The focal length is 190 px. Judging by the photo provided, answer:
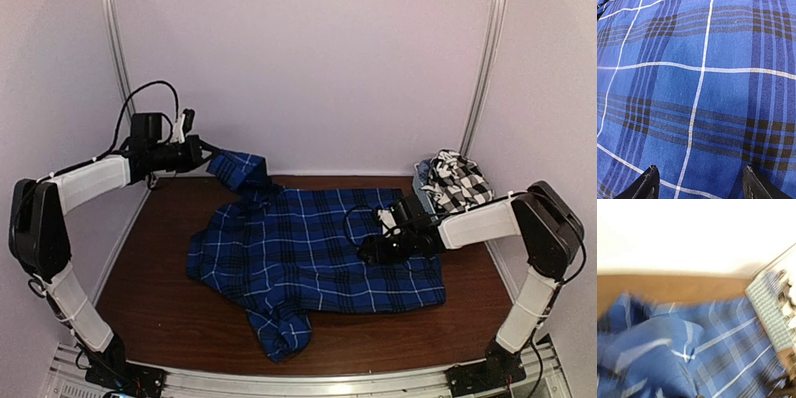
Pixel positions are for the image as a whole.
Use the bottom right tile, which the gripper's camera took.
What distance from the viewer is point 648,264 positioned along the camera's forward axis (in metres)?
0.477

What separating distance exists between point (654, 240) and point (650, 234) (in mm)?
26

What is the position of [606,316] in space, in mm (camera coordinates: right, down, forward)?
(-165, 32, 327)

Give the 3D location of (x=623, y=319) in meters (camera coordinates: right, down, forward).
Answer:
(-0.132, 0.038, 0.328)

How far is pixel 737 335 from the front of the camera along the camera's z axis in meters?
0.532

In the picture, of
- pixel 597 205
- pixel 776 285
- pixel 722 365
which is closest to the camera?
pixel 597 205

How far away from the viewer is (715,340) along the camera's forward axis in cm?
46.6

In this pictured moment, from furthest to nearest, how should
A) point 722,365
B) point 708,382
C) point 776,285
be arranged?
point 776,285 → point 722,365 → point 708,382

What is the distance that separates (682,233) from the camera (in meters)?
0.436

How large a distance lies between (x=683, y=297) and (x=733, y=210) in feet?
0.842

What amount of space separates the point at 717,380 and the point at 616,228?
14.92 inches

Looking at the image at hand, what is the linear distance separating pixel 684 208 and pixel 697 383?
1.182 ft

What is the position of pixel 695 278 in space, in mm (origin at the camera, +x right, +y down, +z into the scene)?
(-2, -60, 577)

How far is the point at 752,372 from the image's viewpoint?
1.582 feet

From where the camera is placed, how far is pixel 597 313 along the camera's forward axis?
0.325 metres

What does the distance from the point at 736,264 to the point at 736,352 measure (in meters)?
0.357

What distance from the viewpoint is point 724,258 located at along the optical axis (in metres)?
0.636

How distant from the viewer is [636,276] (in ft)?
1.422

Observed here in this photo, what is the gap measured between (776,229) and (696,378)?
1.806 ft

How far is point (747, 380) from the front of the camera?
45.1 centimetres

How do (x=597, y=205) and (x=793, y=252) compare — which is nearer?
(x=597, y=205)

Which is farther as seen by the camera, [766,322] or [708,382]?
[766,322]

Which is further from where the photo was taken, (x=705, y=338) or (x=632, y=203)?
(x=705, y=338)
